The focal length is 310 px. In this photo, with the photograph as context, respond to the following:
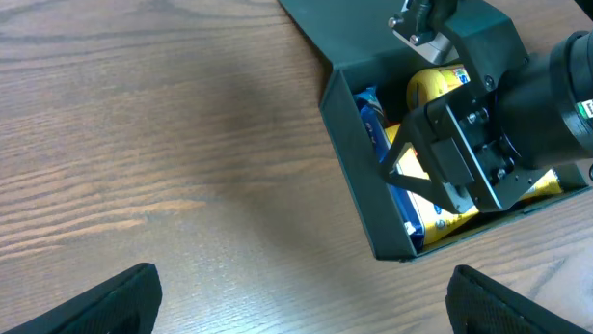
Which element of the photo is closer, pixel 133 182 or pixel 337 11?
pixel 133 182

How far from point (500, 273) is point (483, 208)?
236mm

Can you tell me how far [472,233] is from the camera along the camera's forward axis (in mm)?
264

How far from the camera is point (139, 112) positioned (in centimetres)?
33.7

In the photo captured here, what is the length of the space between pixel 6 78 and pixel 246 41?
0.25m

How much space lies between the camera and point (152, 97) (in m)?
0.34

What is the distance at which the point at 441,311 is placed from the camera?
1.040 feet

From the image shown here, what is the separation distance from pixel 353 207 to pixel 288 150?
0.09m

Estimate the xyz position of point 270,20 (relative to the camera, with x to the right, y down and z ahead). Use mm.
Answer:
(-32, -182, 390)

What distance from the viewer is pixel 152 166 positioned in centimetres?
32.3

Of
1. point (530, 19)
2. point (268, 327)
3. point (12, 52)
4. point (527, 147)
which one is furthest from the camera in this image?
point (530, 19)

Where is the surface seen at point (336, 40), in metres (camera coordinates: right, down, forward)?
(0.041, -0.130, 0.320)

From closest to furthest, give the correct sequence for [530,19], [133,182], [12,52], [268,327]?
[268,327] < [133,182] < [12,52] < [530,19]

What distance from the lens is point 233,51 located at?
0.37 meters

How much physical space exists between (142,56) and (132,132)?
9.3 cm

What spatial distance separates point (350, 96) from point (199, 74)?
181 millimetres

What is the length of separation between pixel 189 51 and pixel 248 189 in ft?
0.58

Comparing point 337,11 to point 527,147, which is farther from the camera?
point 337,11

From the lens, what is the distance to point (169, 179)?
321mm

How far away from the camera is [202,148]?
334mm

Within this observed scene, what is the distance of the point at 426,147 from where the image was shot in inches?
7.04

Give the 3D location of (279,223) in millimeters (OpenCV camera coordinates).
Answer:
(-18, 58, 322)

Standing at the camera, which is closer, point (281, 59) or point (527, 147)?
point (527, 147)
